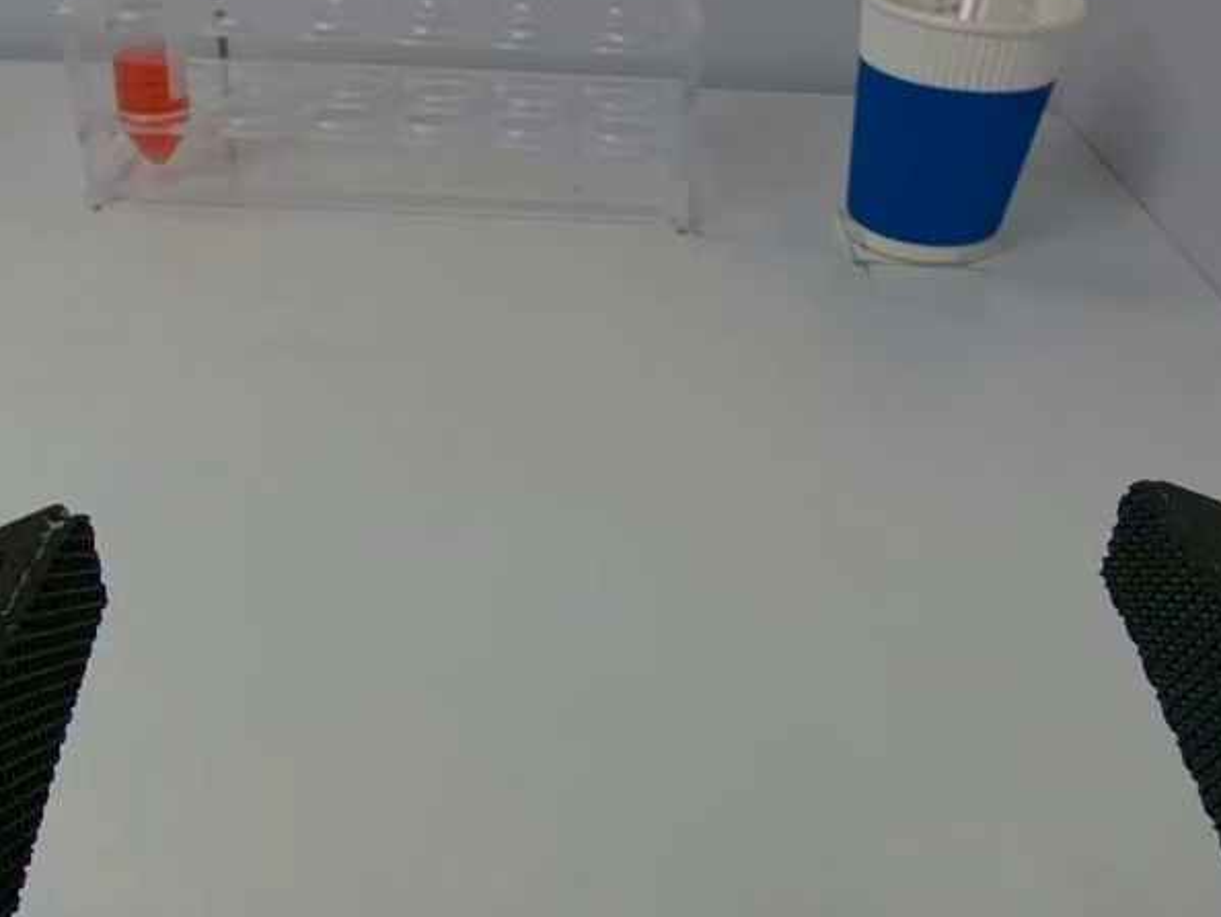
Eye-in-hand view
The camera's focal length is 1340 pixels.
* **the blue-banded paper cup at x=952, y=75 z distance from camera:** 18 inches
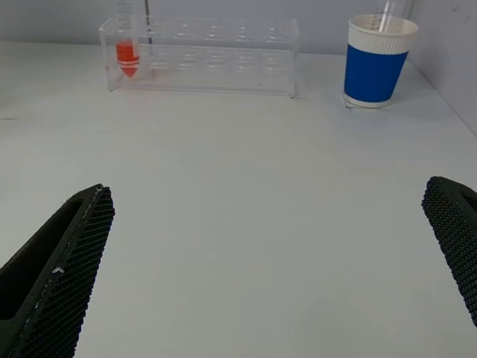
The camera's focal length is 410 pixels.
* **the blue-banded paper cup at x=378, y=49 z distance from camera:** 18 inches
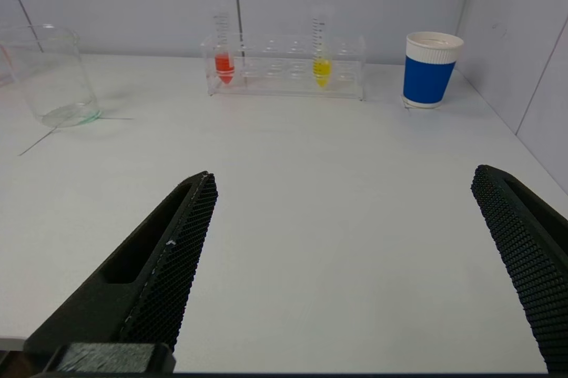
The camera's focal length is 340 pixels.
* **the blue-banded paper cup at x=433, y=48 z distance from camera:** 18 inches
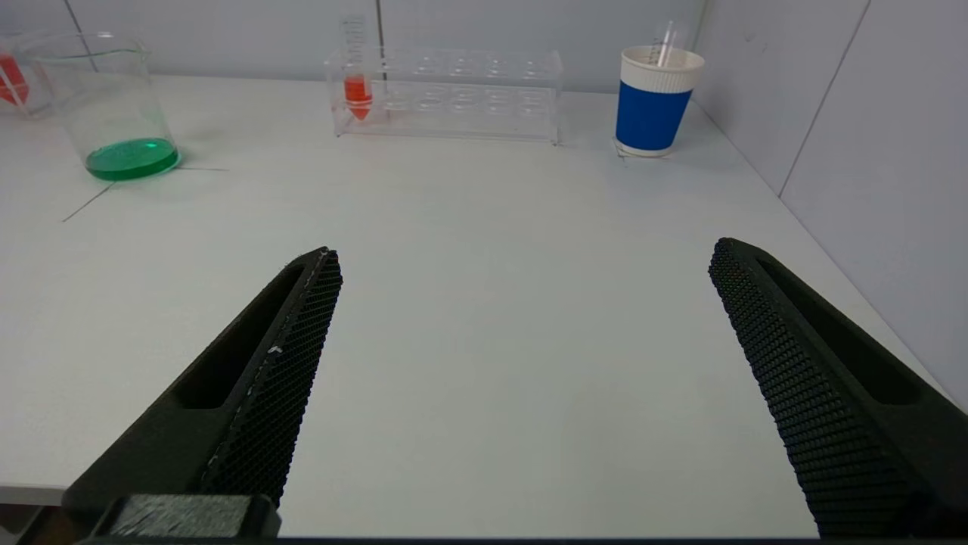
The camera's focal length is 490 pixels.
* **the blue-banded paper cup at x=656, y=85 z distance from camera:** 18 inches
